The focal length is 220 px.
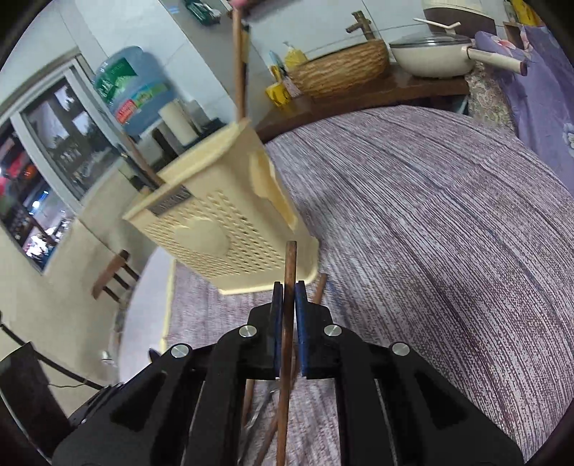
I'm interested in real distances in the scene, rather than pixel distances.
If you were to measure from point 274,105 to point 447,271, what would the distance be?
3.301ft

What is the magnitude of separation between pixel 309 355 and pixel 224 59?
0.990 metres

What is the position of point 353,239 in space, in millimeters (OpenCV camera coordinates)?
(70, 8, 226)

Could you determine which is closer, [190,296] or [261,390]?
[261,390]

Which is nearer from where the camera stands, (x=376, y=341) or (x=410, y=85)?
(x=376, y=341)

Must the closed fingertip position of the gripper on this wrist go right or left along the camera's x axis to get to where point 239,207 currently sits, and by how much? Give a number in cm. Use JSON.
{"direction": "left", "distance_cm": 3.3}

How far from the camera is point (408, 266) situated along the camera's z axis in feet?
0.568

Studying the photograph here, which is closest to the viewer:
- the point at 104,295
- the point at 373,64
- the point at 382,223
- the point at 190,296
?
the point at 382,223

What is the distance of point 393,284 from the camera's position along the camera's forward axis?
171mm

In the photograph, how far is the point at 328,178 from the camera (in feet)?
1.036

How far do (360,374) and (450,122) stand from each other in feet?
1.330

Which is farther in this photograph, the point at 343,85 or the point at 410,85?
the point at 343,85

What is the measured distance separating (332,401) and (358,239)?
15.9 centimetres

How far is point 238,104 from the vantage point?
14.4 centimetres

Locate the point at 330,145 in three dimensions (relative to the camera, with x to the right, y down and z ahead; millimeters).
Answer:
(80, -161, 387)

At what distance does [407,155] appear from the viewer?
268mm

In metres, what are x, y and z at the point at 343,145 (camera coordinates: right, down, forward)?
(0.100, -0.153, 0.364)

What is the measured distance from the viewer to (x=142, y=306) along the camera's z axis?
342 mm

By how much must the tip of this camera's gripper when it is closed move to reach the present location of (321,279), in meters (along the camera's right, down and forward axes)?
(0.032, 0.010, 0.079)

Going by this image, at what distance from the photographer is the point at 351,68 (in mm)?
490

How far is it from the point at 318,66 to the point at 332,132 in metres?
0.289

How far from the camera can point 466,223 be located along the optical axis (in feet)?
0.538

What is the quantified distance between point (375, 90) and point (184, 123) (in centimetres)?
61.5

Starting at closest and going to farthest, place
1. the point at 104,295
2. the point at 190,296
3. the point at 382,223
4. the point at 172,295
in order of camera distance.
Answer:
the point at 382,223
the point at 190,296
the point at 172,295
the point at 104,295

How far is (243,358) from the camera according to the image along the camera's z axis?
68 mm

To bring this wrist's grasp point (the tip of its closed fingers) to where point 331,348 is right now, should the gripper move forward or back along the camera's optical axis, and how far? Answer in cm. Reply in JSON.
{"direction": "back", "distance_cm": 5.5}

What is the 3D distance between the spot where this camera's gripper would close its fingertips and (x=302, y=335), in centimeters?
5.1
